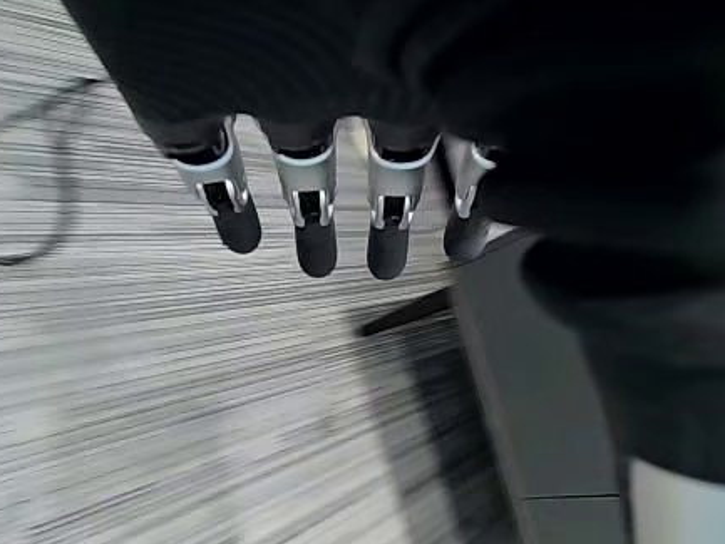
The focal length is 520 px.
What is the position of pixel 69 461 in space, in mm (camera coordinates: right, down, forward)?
(-323, 209, 551)

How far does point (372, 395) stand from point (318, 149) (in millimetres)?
799

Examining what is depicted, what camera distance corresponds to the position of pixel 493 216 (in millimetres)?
75

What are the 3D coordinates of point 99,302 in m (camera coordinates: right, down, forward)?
(-0.322, 0.039, 0.636)

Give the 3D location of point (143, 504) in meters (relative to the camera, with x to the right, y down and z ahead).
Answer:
(-0.260, 0.276, 0.585)

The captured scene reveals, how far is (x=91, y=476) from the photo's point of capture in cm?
55.9

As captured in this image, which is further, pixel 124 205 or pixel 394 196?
pixel 124 205

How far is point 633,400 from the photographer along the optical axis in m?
0.07

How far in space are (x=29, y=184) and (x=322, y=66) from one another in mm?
683

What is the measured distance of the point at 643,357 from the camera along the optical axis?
0.07 m

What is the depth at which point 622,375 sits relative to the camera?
2.80 inches

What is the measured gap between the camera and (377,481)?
0.83 meters

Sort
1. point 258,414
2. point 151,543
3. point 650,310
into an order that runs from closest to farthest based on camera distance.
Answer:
point 650,310
point 151,543
point 258,414

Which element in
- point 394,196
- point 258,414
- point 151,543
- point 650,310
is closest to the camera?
point 650,310

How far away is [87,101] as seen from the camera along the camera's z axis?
0.72 m

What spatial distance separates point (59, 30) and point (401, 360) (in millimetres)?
708

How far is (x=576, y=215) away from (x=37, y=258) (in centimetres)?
67.9

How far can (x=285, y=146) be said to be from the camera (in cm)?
12.1

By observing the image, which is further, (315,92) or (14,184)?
(14,184)

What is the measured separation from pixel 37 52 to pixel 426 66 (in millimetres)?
793

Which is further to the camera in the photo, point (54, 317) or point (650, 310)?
point (54, 317)

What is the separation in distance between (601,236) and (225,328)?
28.33 inches

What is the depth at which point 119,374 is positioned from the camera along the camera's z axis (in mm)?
622
